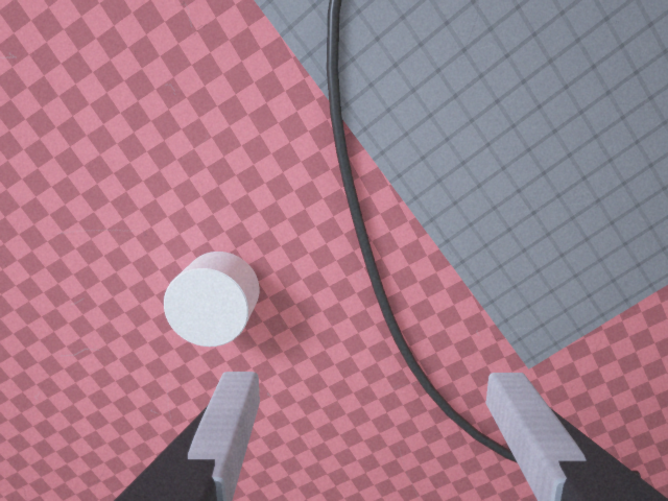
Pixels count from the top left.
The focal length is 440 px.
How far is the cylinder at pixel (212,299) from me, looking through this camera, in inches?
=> 8.5
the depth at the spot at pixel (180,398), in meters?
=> 0.266
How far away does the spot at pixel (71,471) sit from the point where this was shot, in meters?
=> 0.284
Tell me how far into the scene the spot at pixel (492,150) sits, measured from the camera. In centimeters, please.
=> 21.9
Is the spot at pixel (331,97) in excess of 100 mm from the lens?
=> Yes.
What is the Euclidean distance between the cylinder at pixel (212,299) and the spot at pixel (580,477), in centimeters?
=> 17.0
